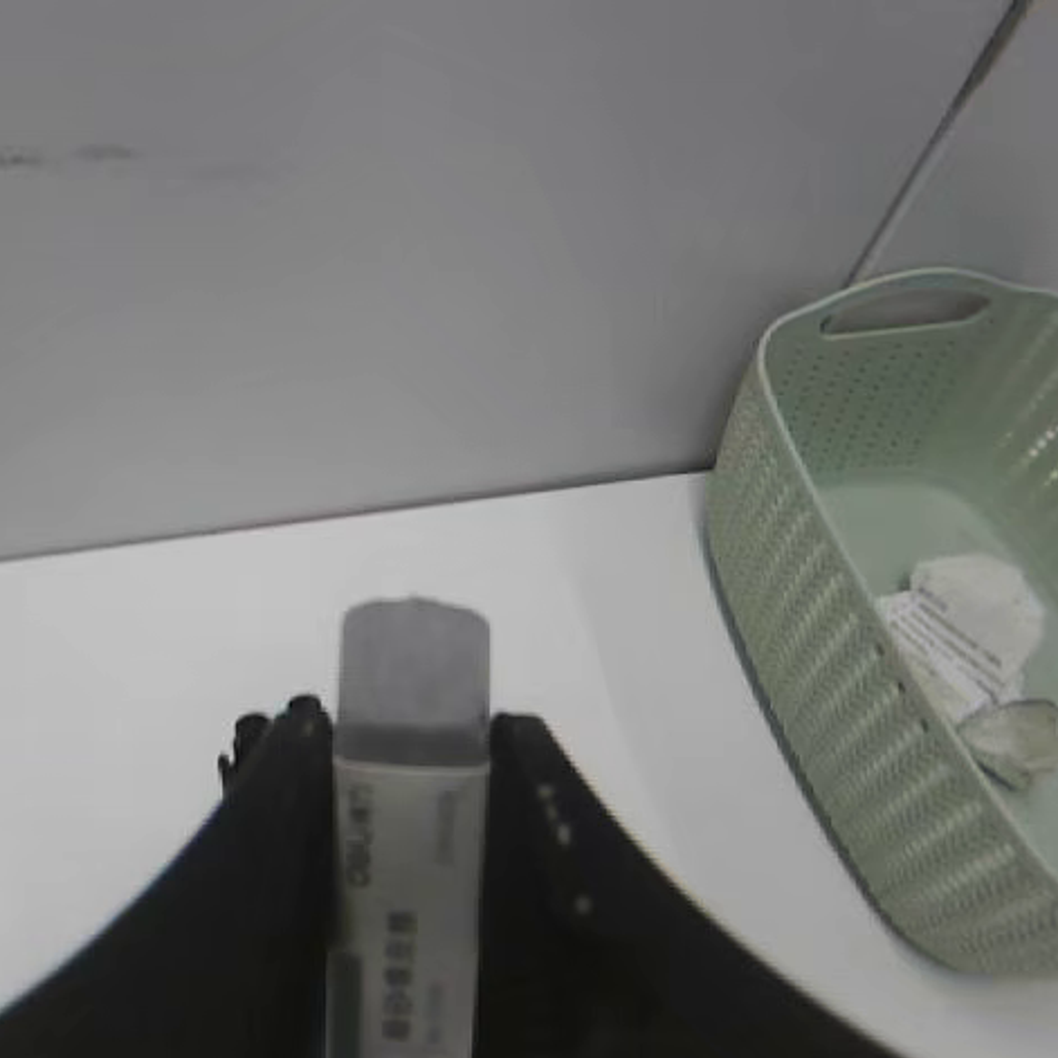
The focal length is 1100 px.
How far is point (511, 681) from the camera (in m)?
0.38
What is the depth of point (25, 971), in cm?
30.7
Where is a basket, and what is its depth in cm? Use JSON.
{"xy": [892, 439], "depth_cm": 43.3}
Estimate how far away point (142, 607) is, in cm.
37.6
